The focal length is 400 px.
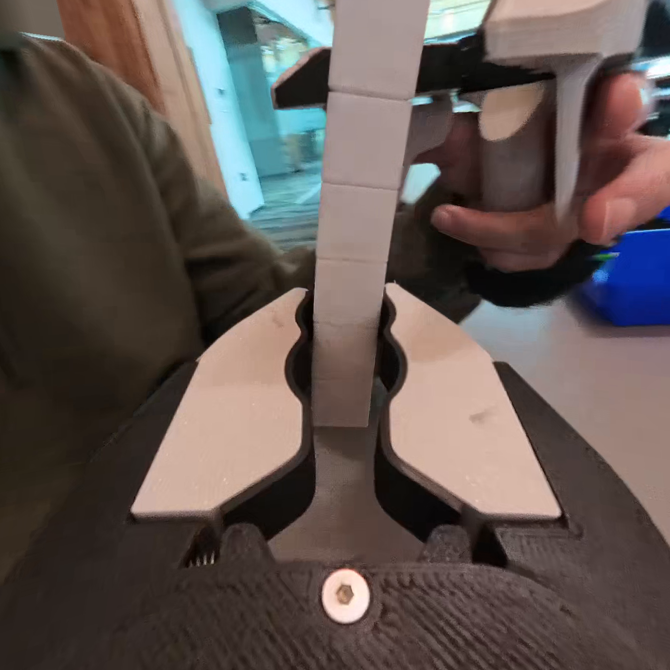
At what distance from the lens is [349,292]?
0.361 ft

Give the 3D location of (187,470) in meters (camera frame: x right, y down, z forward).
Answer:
(-0.025, 0.023, 0.071)

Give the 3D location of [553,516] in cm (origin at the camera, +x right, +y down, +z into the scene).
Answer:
(3.4, 2.8, 6.3)

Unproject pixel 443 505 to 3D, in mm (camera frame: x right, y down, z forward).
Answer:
(18, 28, 67)

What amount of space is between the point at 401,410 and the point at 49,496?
0.286 meters

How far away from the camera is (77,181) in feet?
0.951

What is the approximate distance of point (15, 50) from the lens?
0.899 feet

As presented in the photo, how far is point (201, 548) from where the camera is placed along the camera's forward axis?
64 mm

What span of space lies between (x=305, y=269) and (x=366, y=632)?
31.9 cm

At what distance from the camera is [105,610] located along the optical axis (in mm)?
54

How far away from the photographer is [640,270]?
365 mm

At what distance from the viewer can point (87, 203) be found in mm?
294

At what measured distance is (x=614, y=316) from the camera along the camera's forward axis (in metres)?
0.399

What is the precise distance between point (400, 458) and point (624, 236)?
39.2 cm

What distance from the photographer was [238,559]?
0.059m
